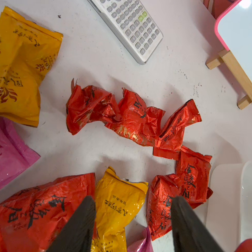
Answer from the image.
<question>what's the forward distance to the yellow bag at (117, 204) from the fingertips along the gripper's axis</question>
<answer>2.3 inches</answer>
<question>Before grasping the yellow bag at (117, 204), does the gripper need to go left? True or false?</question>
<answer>true</answer>
